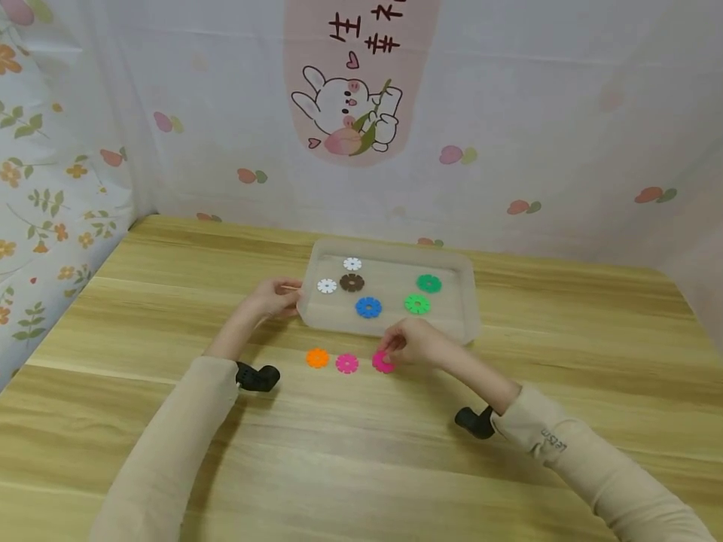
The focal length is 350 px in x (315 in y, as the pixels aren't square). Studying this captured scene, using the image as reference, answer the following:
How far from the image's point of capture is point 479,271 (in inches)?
26.39

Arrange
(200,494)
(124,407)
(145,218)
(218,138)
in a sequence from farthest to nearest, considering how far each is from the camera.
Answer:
(145,218), (218,138), (124,407), (200,494)

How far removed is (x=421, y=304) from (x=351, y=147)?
0.291m

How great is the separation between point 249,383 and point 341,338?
167mm

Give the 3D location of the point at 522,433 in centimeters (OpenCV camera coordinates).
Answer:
(15.2, 17.3, 35.2)

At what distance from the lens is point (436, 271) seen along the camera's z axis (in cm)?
63.6

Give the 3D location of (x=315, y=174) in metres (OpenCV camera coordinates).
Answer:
(-0.076, -0.174, 0.569)

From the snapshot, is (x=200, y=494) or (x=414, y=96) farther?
(x=414, y=96)

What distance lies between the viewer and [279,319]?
0.537m

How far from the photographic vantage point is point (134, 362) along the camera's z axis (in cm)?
46.9

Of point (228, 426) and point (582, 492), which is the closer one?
point (582, 492)

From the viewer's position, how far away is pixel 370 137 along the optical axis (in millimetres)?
506

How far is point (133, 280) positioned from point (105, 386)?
195mm

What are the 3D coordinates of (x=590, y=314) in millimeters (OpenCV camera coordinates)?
(365, 77, 603)

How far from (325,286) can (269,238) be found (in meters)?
0.170

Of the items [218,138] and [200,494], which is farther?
[218,138]

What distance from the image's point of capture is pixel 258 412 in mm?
443

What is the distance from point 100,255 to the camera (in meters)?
0.585

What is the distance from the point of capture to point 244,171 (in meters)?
0.567

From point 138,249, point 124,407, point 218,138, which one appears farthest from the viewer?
point 138,249

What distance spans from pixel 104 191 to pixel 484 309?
0.661 meters

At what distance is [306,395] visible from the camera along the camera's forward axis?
18.35 inches

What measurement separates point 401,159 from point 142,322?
0.477 m
